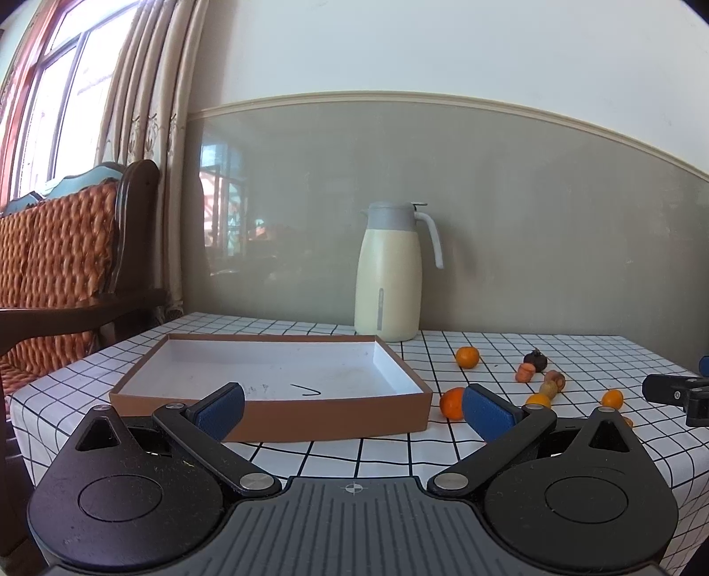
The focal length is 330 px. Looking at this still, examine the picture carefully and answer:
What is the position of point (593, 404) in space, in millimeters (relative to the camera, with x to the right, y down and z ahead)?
(337, 138, 360)

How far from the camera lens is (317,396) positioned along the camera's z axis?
0.405 m

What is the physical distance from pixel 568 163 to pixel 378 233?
556 mm

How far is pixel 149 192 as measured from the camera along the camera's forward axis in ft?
2.307

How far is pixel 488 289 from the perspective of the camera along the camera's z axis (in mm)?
744

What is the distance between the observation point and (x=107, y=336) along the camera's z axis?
0.599 m

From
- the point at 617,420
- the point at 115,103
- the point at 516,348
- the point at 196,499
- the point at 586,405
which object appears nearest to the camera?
the point at 196,499

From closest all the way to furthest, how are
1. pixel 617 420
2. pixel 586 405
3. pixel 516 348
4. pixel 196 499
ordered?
pixel 196 499, pixel 617 420, pixel 586 405, pixel 516 348

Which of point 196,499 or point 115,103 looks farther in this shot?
point 115,103

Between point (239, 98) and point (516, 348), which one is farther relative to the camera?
point (239, 98)

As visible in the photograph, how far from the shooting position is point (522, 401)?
39.3 centimetres

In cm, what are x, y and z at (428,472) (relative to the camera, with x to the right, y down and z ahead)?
(6.6, 14.8, 26.3)

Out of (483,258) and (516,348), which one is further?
(483,258)

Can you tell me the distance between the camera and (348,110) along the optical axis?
0.710 meters

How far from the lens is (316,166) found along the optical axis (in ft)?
2.440

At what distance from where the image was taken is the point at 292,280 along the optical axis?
795mm

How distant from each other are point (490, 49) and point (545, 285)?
2.161 feet

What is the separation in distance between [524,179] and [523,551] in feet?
2.738

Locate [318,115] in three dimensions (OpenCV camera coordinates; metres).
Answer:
(-0.086, -0.472, 0.720)

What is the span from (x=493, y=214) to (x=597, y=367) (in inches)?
16.55

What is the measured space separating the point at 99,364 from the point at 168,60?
0.845 m

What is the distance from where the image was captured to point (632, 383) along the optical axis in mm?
405

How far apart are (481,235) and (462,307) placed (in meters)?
0.178
